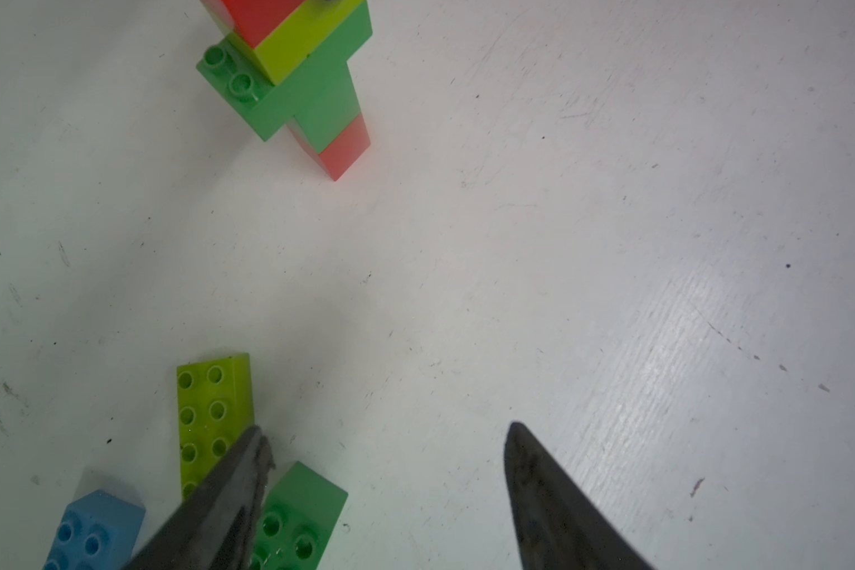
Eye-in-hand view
Measured at the fingertips, my distance to the lime oblong brick seen at (x=217, y=418) is 0.13 m.
The gripper's remaining advance to be level with the blue brick seen at (x=98, y=529) is 0.04 m.
Lining the jaws up with the blue brick seen at (x=98, y=529) requires a translation of 0.14 m to the left and 0.12 m down.
